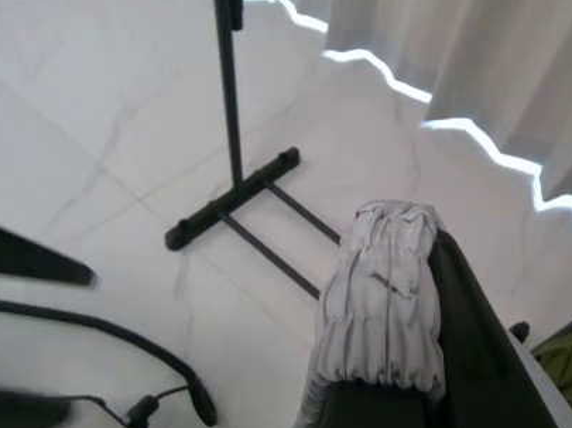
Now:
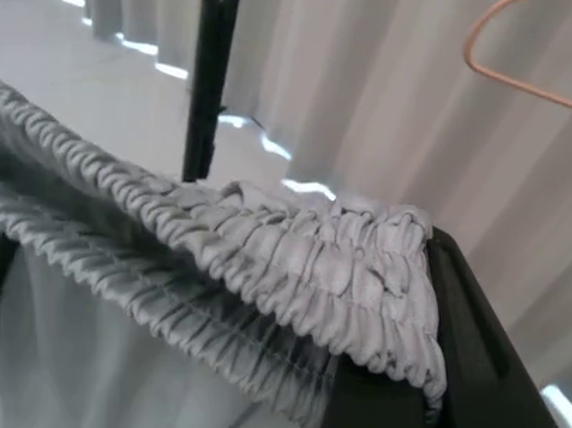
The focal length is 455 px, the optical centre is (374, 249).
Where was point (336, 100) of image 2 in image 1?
out of view
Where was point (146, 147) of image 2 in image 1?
[188, 33]
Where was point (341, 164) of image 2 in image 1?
[385, 19]
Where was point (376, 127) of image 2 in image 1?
out of view
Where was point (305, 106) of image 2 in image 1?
out of view
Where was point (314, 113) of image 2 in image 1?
out of view
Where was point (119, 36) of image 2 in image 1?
out of view
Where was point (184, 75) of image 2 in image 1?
out of view
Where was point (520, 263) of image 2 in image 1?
out of view
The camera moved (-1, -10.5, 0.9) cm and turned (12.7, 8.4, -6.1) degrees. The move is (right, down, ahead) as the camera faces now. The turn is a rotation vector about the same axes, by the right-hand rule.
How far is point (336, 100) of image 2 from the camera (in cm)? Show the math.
In image 1: out of view, so can't triangulate
Estimated depth ≈ 133.0 cm
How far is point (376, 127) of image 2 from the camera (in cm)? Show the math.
In image 1: out of view, so can't triangulate
Estimated depth ≈ 128.9 cm
